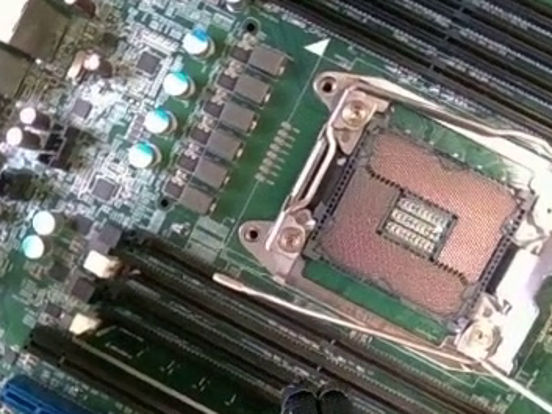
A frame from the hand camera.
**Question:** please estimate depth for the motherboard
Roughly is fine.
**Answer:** ~21 centimeters

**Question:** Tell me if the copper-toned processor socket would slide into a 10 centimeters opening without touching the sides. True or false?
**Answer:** True

